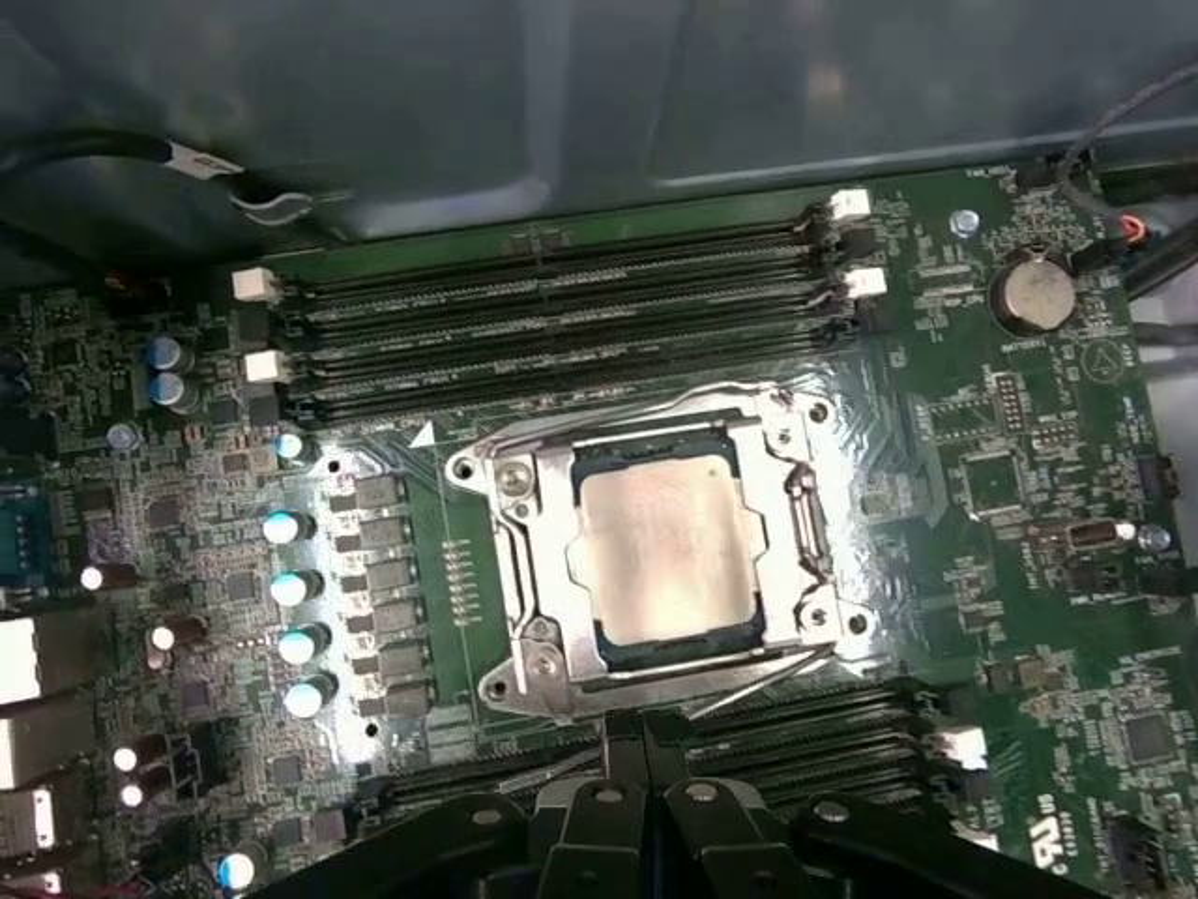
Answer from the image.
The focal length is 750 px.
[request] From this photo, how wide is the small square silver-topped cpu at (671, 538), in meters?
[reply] 0.048 m.
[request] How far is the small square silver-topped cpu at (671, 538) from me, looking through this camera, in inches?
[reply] 7.3 in.
